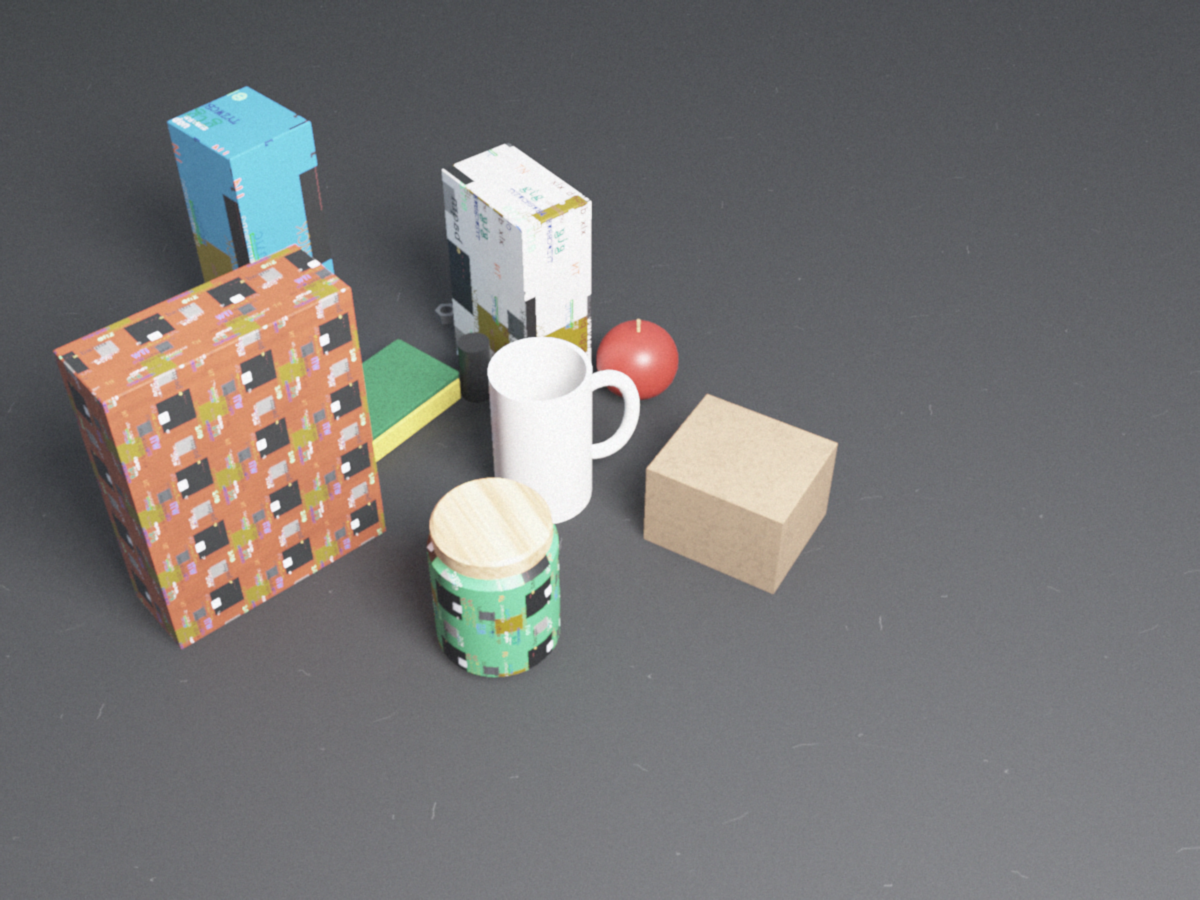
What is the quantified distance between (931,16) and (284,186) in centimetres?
86.0

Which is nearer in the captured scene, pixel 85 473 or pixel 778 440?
pixel 778 440

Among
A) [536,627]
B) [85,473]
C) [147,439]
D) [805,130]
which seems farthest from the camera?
[805,130]

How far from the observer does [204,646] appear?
35.07 inches

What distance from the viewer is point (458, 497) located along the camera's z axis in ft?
2.754

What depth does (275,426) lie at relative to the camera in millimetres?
840

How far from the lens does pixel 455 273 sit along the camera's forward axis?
104.4 centimetres

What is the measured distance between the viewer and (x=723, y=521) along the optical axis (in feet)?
2.974

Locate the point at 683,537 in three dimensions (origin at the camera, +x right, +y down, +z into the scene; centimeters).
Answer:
(5.6, 5.9, 93.8)

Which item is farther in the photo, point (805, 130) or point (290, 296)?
point (805, 130)

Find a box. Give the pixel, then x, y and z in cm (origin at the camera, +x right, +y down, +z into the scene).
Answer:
[738, 492], at (9.0, 2.8, 89.7)

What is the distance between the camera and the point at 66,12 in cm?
153.5

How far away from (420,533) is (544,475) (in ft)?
0.327

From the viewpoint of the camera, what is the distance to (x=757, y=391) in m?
1.076

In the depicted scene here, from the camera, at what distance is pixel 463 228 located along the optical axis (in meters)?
1.002

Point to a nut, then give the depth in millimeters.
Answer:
(445, 314), 1130 millimeters

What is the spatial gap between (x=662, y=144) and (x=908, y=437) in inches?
17.69

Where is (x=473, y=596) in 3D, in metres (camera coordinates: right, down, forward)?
(-0.075, 0.086, 0.816)

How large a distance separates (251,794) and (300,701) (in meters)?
0.069
